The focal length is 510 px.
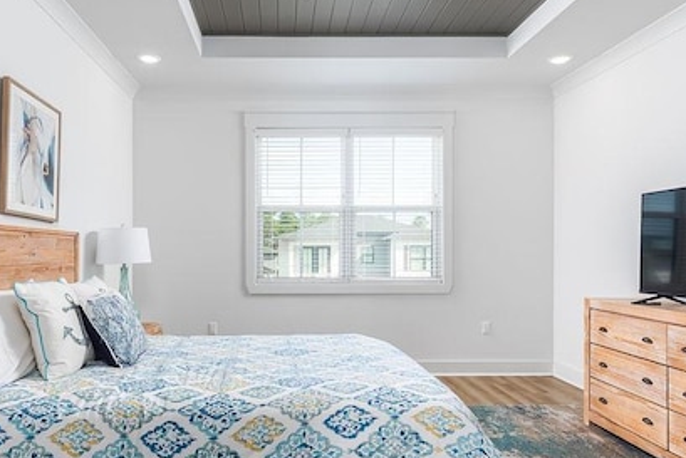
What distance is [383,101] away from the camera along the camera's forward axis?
15.6 feet

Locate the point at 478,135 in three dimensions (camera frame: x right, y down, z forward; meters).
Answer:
(1.17, -0.82, 4.85)

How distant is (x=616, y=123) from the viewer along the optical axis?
415cm

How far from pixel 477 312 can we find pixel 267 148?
7.84 ft

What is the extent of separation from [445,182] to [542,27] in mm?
1447

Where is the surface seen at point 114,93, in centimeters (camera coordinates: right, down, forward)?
(-182, -108, 390)

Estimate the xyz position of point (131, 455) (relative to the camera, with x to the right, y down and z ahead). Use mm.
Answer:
(-706, 757, 1567)

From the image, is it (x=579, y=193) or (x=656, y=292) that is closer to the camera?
(x=656, y=292)

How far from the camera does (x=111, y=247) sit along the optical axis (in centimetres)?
333

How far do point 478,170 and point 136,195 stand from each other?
3.07 m

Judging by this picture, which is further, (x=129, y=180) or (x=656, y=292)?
(x=129, y=180)

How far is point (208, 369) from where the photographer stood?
2119 millimetres

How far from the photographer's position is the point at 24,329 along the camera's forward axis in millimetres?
1930

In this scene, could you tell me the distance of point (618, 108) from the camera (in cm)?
415

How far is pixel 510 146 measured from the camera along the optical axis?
4.88 metres

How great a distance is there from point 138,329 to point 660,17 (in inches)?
145

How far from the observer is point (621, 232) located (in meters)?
4.06

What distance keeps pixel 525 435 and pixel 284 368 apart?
5.94 ft

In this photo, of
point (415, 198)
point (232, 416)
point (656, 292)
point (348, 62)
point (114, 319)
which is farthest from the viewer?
point (415, 198)

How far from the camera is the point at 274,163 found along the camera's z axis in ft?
15.1

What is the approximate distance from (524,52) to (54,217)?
3.45 meters

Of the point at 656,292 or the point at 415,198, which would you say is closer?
the point at 656,292

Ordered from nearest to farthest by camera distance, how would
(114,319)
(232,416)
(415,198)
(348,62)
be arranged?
(232,416) < (114,319) < (348,62) < (415,198)
